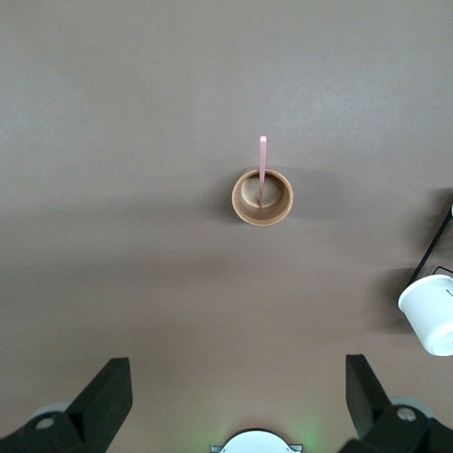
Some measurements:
[INFO] depth to the cup located at (x=447, y=326) (cm): 48.9
[INFO] the cup located at (x=447, y=326) offset left or right (cm; use signs: + is right): 26.0
